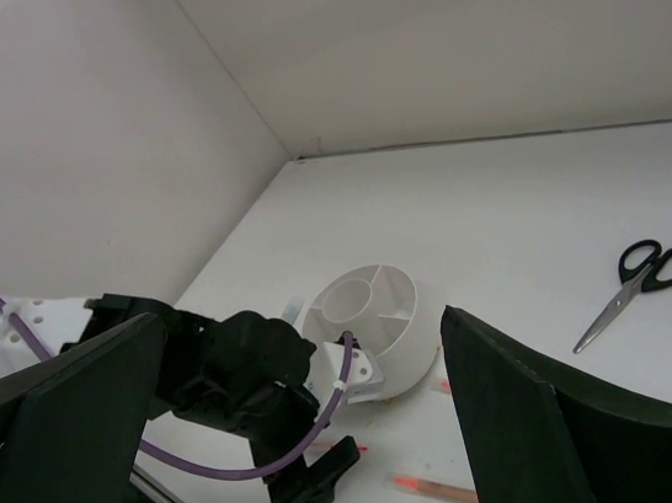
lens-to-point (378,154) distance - 97.3 centimeters
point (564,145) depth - 72.4 centimeters
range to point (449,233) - 71.4 centimeters
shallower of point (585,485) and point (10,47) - point (585,485)
